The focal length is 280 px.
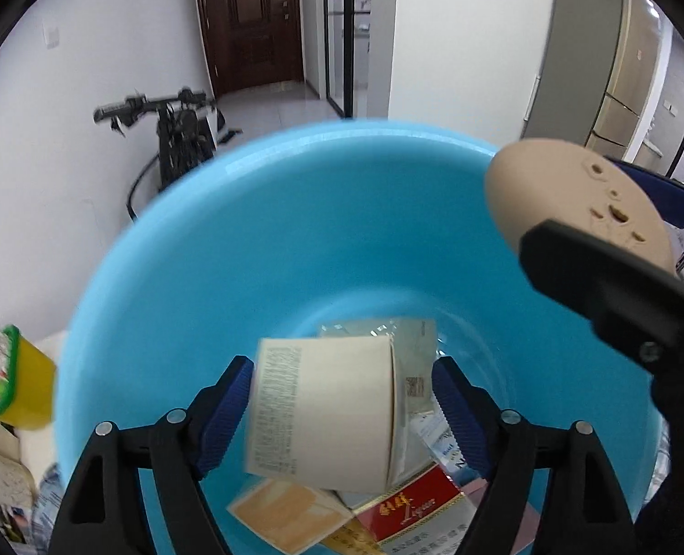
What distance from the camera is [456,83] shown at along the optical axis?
1059mm

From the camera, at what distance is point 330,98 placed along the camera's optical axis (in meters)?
2.42

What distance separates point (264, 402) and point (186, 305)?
55mm

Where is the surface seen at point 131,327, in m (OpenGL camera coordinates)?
(-0.084, -0.019, -0.087)

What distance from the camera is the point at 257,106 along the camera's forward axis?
99.59 inches

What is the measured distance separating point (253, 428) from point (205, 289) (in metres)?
0.07

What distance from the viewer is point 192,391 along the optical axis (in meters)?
0.12

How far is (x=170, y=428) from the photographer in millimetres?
63

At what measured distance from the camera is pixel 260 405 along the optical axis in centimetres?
9.9

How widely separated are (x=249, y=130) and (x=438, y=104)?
1682 millimetres

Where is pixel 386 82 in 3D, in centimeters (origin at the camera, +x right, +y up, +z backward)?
(20.7, 92.2, -107.5)

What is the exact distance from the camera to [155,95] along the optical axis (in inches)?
47.55

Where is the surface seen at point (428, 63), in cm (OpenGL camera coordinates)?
(39.5, 98.9, -96.1)

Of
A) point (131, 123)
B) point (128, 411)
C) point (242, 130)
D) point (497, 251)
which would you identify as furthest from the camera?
point (242, 130)

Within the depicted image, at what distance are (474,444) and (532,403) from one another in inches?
5.36

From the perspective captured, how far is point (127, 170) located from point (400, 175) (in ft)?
4.57

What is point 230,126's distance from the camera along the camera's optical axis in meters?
2.25

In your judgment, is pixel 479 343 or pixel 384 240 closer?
pixel 384 240

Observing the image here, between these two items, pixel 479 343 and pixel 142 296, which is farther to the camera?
pixel 479 343

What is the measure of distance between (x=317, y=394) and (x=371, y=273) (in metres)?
0.09

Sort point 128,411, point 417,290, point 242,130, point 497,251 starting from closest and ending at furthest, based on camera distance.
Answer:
point 128,411
point 497,251
point 417,290
point 242,130

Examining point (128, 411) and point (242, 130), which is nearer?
point (128, 411)

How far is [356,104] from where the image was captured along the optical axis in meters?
2.02
